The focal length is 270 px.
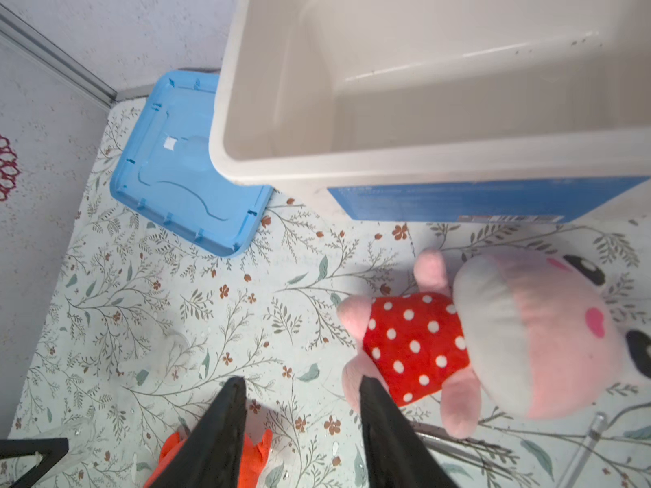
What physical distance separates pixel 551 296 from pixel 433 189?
0.310 ft

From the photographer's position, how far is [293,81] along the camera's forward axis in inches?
10.56

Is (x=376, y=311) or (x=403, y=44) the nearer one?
(x=376, y=311)

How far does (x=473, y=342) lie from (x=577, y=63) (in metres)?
0.284

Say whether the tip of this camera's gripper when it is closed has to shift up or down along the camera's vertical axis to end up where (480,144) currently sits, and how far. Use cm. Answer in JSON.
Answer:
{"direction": "up", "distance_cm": 9.0}

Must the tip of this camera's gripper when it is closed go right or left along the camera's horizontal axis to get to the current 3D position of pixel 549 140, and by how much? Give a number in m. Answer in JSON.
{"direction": "right", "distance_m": 0.100}

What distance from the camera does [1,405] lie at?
1.561ft

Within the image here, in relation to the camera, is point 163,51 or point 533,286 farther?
point 163,51

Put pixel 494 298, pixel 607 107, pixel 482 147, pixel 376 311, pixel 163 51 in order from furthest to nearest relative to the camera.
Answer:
1. pixel 163 51
2. pixel 607 107
3. pixel 376 311
4. pixel 494 298
5. pixel 482 147

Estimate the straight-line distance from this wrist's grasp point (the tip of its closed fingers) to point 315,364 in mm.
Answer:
222

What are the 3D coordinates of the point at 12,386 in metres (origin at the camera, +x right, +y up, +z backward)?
(-0.610, -0.261, -0.487)

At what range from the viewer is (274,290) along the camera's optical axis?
1.105 feet

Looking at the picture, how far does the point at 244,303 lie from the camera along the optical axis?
13.63 inches

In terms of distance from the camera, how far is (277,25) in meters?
0.239

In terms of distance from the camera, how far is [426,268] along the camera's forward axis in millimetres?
251

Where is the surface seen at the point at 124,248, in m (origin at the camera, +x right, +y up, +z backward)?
(-0.344, -0.008, -0.440)

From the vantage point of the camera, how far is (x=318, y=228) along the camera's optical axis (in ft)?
1.104

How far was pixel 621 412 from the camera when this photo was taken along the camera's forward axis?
8.97 inches

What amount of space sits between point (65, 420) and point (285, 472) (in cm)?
38.4

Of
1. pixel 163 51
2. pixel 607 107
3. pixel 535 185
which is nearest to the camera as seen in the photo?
pixel 535 185

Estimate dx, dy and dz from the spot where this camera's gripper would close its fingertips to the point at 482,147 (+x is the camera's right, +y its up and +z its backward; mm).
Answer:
(78, 88, -31)

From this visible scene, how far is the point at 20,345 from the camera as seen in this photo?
49.3 cm

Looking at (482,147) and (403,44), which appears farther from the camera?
(403,44)

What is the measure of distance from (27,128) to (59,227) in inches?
7.36

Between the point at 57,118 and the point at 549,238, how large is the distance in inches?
32.86

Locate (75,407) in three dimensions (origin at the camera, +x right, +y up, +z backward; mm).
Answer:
(-393, -240, -400)

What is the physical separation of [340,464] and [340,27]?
42.9 cm
